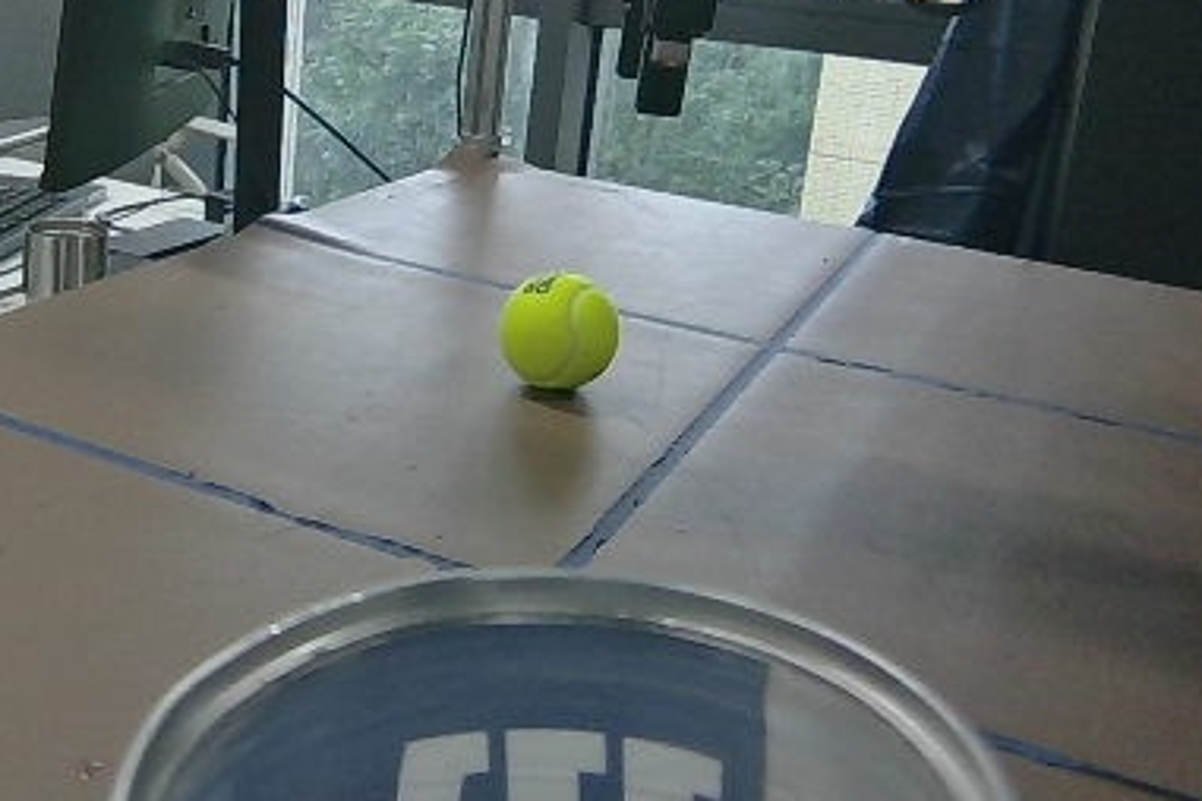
A grasp on the Wilson ball at <556, 329> requires a jaw opening of about 6.4 centimetres.
